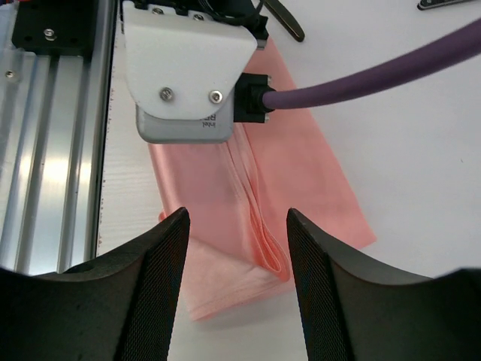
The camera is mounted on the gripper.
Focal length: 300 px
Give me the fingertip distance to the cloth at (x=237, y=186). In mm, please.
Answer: 115 millimeters
